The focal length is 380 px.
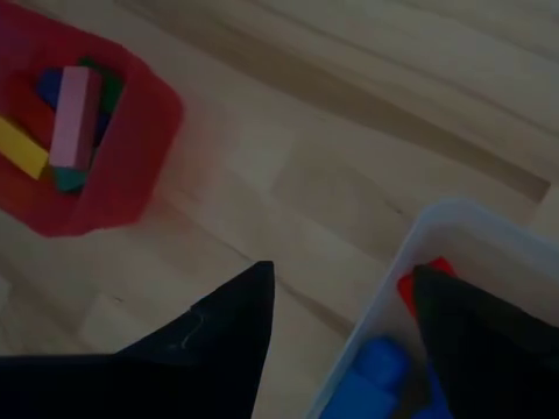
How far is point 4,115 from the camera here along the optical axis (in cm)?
33.9

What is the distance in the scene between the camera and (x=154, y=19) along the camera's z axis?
1.013 ft

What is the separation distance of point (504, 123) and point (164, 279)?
257 mm

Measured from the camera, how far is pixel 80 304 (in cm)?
31.8

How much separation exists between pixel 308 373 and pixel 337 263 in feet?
0.249

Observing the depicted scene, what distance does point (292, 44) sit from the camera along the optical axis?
0.267 metres

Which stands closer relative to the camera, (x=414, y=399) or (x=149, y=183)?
(x=414, y=399)

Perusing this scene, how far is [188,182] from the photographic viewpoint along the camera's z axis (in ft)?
0.951

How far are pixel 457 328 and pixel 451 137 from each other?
0.587 feet

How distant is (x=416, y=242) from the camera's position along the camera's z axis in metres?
0.231

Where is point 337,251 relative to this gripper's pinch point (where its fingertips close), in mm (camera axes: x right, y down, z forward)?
(18, 9, 140)

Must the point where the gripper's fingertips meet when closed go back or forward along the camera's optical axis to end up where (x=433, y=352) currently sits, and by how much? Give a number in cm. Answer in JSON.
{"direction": "back", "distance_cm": 1.8}

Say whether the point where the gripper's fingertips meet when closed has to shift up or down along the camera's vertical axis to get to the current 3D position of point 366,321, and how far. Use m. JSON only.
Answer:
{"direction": "down", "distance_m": 0.053}

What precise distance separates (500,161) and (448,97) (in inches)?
2.00

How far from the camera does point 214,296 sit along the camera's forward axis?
83 millimetres

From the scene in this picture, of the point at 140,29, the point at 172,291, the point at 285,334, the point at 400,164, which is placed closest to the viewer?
the point at 400,164

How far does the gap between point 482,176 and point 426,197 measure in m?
0.035

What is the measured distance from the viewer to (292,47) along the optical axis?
0.876ft

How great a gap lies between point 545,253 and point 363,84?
0.500ft

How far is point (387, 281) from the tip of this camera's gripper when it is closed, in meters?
0.133

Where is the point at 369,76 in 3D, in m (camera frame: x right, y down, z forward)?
(0.060, -0.089, 0.247)

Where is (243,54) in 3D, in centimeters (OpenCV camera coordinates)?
(-2.5, -11.4, 28.0)

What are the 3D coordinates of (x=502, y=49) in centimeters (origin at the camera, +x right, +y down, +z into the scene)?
(13.7, -9.8, 22.0)

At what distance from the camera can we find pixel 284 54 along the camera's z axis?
269 mm

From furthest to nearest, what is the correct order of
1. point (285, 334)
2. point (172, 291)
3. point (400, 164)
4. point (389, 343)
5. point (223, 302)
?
point (172, 291), point (285, 334), point (400, 164), point (389, 343), point (223, 302)

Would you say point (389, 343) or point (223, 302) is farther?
point (389, 343)

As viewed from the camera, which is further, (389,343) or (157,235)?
(157,235)
